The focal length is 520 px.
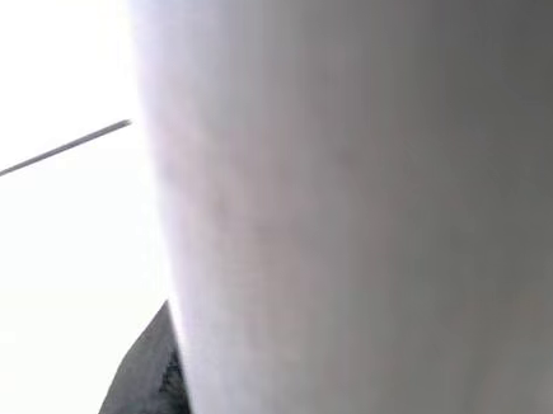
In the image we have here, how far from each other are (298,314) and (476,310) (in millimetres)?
22

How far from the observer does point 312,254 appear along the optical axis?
0.209ft

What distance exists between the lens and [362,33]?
2.04 inches

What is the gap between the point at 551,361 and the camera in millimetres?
67

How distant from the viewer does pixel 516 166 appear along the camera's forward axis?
0.056 metres

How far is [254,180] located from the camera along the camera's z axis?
0.062m

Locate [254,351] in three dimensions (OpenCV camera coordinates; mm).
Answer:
(-3, 19, 70)

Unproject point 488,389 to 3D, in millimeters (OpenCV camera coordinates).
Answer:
(28, 24, 68)

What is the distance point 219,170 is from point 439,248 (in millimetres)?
28

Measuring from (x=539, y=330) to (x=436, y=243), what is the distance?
1.9 centimetres

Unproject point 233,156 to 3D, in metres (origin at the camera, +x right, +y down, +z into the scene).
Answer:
(-0.005, -0.006, 0.061)

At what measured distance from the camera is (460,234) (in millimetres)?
60

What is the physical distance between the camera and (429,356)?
0.066m

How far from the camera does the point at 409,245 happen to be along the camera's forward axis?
0.061 m

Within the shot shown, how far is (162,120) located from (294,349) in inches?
1.34

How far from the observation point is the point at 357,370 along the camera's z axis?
68 mm
